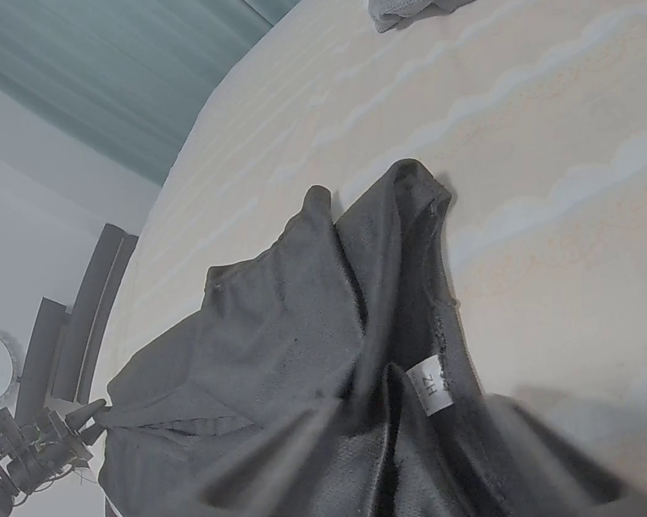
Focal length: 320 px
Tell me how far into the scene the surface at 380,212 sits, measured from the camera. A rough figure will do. 15 cm
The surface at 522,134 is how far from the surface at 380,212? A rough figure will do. 8 cm
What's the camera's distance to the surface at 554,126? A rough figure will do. 11 cm
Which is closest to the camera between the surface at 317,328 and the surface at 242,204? the surface at 317,328
